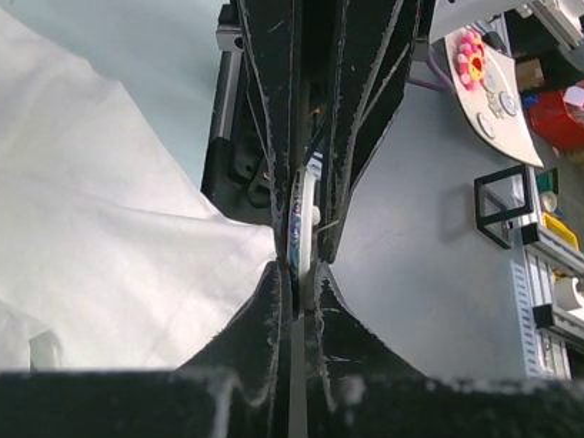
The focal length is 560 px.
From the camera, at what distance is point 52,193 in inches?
13.38

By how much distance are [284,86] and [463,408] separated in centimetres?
12.8

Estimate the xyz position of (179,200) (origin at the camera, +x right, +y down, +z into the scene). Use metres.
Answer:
(-0.080, -0.013, 0.398)

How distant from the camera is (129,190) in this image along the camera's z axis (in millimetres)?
374

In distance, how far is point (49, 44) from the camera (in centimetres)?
36.6

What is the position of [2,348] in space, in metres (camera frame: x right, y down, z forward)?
(-0.142, 0.064, 0.276)

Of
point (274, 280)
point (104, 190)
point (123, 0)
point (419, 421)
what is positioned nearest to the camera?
point (419, 421)

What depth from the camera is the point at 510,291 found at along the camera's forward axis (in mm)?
695

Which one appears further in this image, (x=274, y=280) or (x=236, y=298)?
(x=236, y=298)

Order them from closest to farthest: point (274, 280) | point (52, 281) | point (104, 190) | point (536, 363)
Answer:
point (274, 280), point (52, 281), point (104, 190), point (536, 363)

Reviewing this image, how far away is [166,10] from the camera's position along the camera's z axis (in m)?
0.464

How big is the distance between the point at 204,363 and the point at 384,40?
0.327ft

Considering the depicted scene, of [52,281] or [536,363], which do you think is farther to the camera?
[536,363]

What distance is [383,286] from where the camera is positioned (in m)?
0.531

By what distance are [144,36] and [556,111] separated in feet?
9.878

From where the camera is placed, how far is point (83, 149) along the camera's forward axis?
1.186 ft

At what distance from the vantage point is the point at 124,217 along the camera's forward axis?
0.364 meters

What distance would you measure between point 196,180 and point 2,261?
15.2cm

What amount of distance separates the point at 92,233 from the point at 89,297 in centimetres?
4.0

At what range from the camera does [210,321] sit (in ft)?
1.263

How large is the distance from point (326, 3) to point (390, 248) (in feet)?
1.392

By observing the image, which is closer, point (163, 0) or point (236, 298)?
point (236, 298)

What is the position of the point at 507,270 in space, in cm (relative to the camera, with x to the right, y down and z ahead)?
(27.8, 6.6, 71.1)
